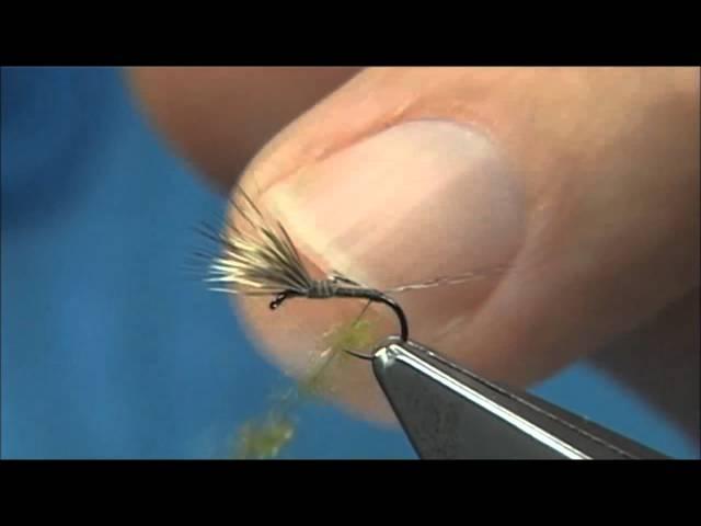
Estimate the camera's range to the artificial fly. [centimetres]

Approximately 7.7 cm.

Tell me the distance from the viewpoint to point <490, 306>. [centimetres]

Approximately 9.2 cm.

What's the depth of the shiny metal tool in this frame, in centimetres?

Approximately 6.8 cm.

